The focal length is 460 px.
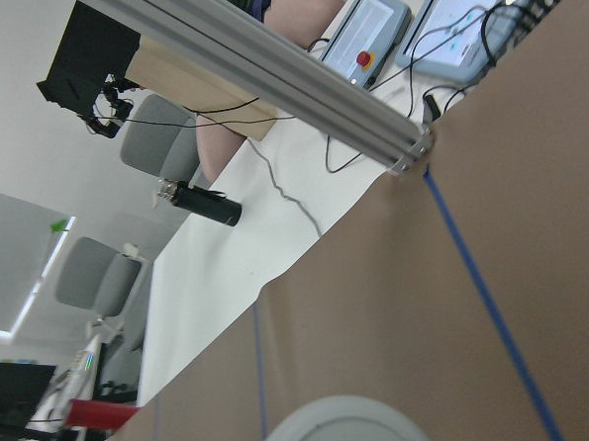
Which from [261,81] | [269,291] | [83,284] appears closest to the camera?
[261,81]

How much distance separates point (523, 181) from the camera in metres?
0.462

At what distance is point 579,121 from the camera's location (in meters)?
0.432

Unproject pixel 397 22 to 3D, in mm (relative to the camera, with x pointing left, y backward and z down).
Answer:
(-199, -879, -384)

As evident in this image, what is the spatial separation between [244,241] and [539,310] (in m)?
0.864

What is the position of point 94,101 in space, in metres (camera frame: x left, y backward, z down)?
(0.507, -1.167, -0.303)

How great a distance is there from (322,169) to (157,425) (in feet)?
2.149

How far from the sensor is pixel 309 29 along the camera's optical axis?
127.7cm

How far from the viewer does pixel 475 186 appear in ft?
1.667

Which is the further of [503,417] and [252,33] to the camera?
[252,33]

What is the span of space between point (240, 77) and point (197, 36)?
59mm

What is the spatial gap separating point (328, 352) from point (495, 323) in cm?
25.0

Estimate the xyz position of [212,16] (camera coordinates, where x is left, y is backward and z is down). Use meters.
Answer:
(0.077, -0.431, -0.193)

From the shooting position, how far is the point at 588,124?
0.424 m

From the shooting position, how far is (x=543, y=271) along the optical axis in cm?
41.5

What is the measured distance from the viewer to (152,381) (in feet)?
4.510

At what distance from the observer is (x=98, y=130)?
1212 millimetres

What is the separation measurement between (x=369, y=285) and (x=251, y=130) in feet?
2.612

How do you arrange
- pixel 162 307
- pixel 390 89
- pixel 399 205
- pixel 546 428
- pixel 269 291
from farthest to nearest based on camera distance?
pixel 162 307
pixel 390 89
pixel 269 291
pixel 399 205
pixel 546 428

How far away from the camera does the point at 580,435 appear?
1.147 feet

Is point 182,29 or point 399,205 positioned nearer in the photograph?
point 182,29

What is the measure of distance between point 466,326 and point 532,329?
0.068m

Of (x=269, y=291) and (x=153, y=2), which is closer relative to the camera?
(x=153, y=2)
